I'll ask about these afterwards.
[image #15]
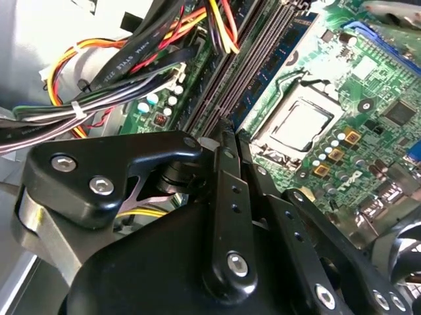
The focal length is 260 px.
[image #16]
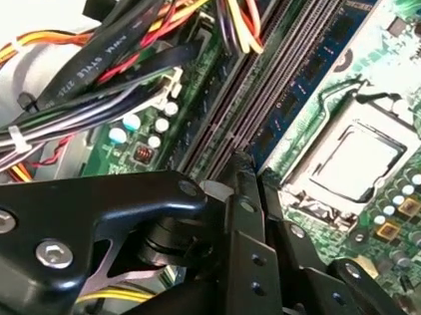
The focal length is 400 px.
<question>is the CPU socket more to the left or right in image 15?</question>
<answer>right</answer>
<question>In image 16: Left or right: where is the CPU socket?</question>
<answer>right</answer>
